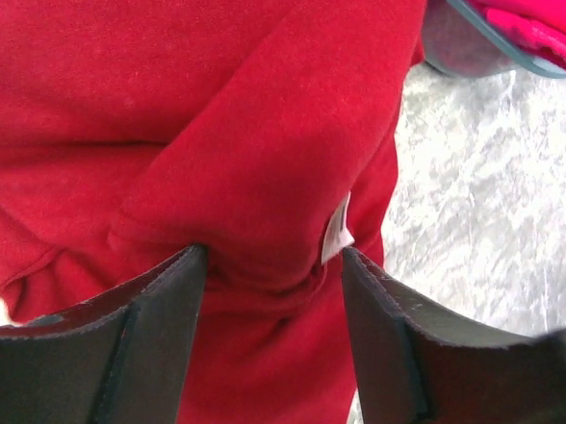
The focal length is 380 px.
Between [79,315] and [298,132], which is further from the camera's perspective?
[298,132]

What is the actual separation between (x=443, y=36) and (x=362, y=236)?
0.452ft

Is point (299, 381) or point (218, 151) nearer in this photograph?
point (218, 151)

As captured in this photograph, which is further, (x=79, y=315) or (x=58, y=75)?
(x=58, y=75)

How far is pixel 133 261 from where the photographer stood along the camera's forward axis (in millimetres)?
154

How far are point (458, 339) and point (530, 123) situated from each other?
1.119 feet

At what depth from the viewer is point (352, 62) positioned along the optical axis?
0.13 m

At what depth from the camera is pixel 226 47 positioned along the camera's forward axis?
0.14m

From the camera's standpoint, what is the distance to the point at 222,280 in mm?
159

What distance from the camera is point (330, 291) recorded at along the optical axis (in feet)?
0.68

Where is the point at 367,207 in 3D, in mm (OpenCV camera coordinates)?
(49, -3, 218)

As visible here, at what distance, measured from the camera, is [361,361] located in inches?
4.21

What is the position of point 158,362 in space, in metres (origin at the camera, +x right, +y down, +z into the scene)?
(-0.032, 0.038, 0.096)

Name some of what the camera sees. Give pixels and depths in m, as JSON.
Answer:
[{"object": "tag", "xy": [337, 235], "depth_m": 0.165}, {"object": "red cloth", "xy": [221, 120], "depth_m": 0.131}]

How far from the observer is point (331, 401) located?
19.9 cm

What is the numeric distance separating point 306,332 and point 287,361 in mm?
18

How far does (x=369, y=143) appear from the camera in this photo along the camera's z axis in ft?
0.48

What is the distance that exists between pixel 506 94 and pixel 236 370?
310 mm
